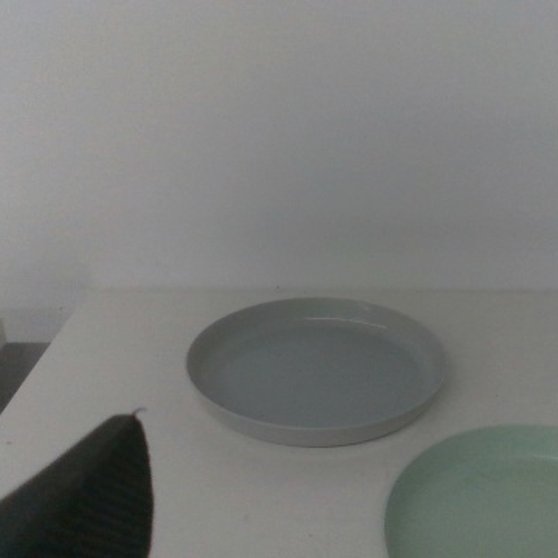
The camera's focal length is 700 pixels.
Determine whether the pale grey shallow round bowl located at (315,371) is positioned to the right of the gripper in the frame. no
Compute the distance along the gripper's forward axis from the finger tips to the pale grey shallow round bowl located at (315,371). approx. 0.366 m
